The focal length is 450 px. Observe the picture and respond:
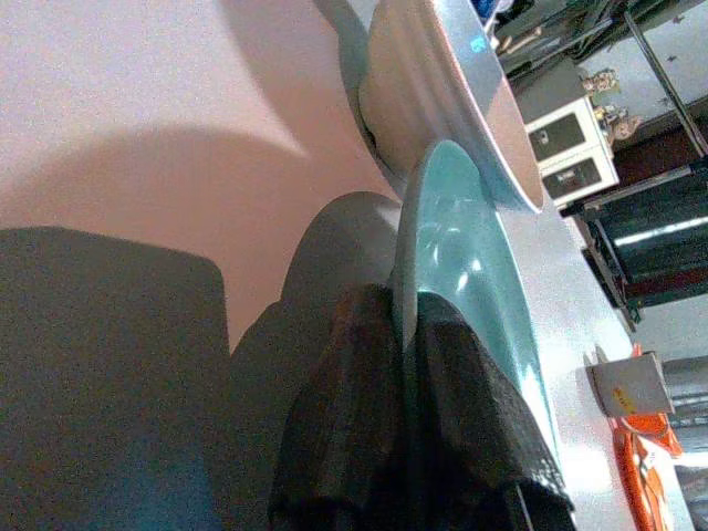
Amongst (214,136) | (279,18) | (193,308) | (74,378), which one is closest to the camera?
(74,378)

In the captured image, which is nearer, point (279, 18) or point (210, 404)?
point (210, 404)

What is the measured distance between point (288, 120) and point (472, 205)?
8.6 centimetres

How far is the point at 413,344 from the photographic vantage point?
7.5 cm

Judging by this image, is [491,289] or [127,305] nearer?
[127,305]

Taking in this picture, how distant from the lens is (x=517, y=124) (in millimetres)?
289

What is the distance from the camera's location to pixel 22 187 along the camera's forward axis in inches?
3.14

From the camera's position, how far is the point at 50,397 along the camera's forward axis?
0.073 meters

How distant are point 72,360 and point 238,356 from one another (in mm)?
34

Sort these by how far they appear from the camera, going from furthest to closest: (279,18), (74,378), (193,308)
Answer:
(279,18) → (193,308) → (74,378)

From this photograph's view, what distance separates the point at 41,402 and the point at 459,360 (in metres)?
0.067

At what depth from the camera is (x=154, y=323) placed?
0.091 metres

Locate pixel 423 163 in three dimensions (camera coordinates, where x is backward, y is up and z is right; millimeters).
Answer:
(-116, 26, 17)

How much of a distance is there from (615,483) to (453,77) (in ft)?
1.585

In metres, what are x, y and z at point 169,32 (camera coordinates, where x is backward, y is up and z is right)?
(-0.126, 0.065, -0.053)

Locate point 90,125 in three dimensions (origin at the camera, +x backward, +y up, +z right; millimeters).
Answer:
(-95, 29, -56)

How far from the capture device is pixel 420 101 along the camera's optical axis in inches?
6.92

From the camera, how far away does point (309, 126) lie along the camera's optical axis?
0.569 feet

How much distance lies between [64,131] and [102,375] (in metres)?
0.049

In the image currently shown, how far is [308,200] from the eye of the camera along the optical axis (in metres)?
0.153

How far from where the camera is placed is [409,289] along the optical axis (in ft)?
0.262

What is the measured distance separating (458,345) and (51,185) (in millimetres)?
79

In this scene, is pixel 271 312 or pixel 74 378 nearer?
pixel 74 378
